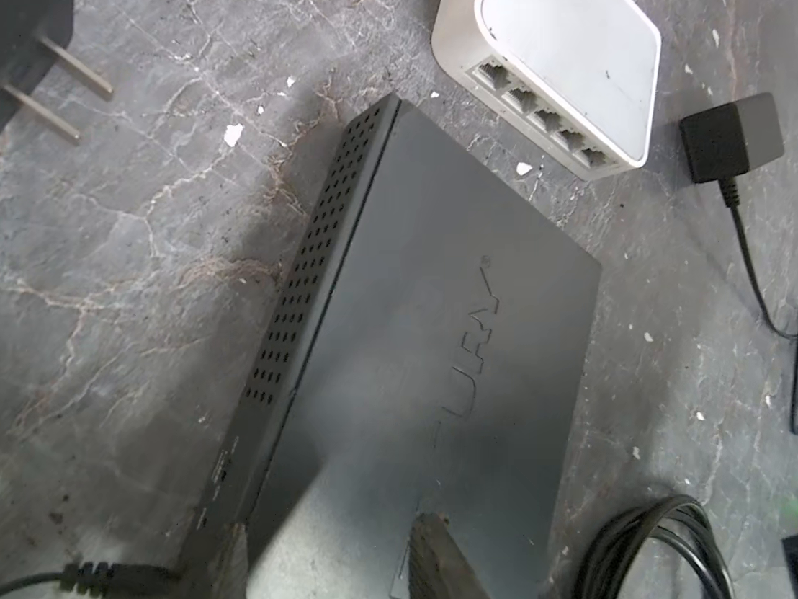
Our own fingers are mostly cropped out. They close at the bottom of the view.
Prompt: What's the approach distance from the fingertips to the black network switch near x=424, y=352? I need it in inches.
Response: 1.9

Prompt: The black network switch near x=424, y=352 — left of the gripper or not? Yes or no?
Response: No.

